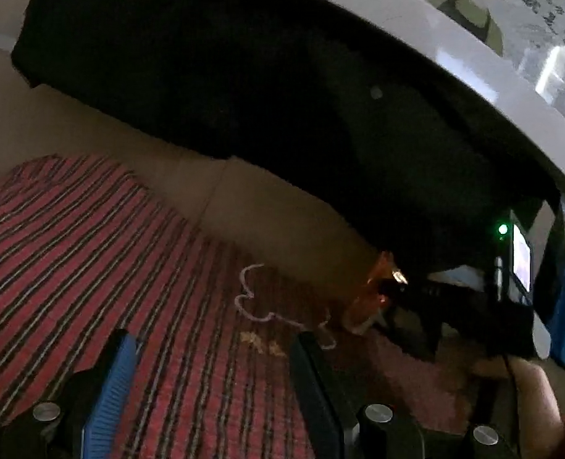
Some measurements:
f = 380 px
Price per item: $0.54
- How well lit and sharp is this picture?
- It is quite dark and somewhat blurry, with a brighter patch in the upper right corner.
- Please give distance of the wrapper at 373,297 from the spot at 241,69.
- Measured in 3D, the distance from the wrapper at 373,297 to the spot at 241,69 is 0.262 metres.
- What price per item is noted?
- The noted price is $0.54 per item.
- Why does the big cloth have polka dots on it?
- The cloth doesn't have polka dots; it has stripes.
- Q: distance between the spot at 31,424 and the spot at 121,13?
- In the real scene, the spot at 31,424 and the spot at 121,13 are separated by 0.364 metres, point to point.
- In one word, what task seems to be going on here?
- Grasping
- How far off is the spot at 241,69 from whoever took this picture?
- Measured from the camera, the spot at 241,69 is 0.336 metres away.
